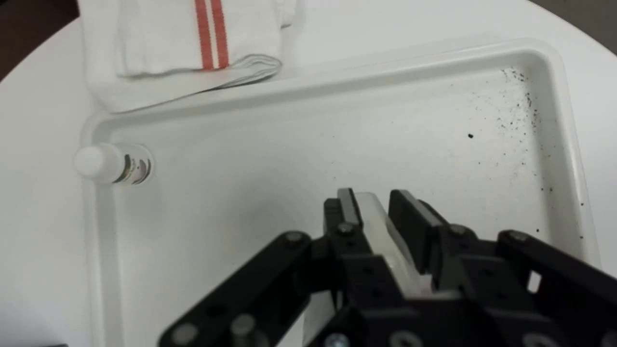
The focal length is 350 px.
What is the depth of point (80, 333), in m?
0.37
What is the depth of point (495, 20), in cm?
35.5
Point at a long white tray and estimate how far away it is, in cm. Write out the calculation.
Location: (367, 128)
Edge pixels: (87, 236), (577, 146)
Size in the image = sqrt((577 - 87)**2 + (236 - 146)**2) = 498 px
True size ~ 46.9 cm
Distance from the camera = focal length * true size / size in the image = 350 * 46.9 / 498 = 33.0 cm
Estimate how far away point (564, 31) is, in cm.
34.5
